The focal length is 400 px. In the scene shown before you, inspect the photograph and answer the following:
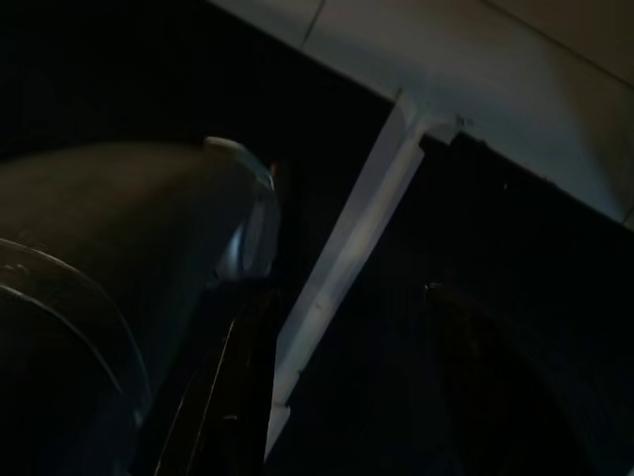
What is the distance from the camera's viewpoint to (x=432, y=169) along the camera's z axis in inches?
21.58

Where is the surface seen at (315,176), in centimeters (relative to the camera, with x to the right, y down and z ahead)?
(-0.2, -7.9, 54.8)

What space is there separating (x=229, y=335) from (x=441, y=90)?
0.54m

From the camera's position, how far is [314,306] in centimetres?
56.7

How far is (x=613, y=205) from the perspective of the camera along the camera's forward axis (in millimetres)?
558

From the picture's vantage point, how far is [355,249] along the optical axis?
560 mm

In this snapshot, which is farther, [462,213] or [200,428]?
[462,213]

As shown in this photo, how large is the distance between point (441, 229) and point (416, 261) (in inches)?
2.20

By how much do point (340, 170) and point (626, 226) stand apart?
1.364 ft

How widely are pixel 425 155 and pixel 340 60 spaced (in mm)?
171

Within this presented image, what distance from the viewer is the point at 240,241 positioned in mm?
265

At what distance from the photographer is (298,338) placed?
0.57 m

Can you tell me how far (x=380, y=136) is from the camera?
1.785 feet

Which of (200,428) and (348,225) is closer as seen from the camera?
(200,428)

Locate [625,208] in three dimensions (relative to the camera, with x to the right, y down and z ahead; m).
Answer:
(0.436, -0.036, 0.561)

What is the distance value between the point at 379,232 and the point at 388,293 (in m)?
0.09

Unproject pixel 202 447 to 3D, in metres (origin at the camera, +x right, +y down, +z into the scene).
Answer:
(-0.018, 0.034, 0.063)

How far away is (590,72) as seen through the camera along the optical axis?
1.786ft

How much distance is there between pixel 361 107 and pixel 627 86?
37.0cm

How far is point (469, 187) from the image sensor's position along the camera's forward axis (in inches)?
21.62
